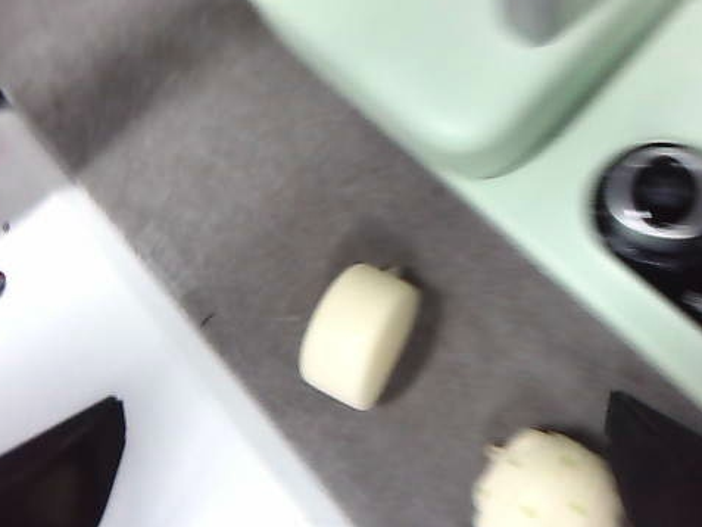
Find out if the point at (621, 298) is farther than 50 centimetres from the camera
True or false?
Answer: false
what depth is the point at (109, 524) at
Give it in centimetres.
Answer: 35.4 centimetres
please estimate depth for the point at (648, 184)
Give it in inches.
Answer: 8.8 inches
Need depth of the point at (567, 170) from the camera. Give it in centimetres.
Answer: 25.4 centimetres
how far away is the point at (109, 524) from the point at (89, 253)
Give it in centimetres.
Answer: 15.3 centimetres
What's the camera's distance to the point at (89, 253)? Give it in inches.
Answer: 15.7 inches
